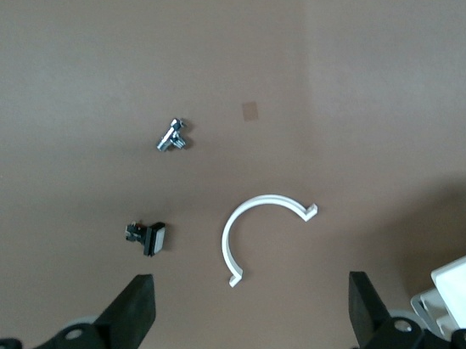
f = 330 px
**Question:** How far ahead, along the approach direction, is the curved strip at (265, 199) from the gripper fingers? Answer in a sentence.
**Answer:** The along-axis distance from the fingertips to the curved strip at (265, 199) works out to 379 millimeters.

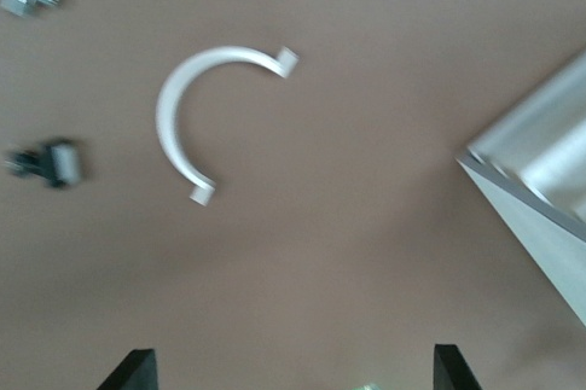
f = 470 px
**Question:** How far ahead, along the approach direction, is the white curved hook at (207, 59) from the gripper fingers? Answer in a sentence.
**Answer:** The along-axis distance from the fingertips to the white curved hook at (207, 59) works out to 348 millimeters.

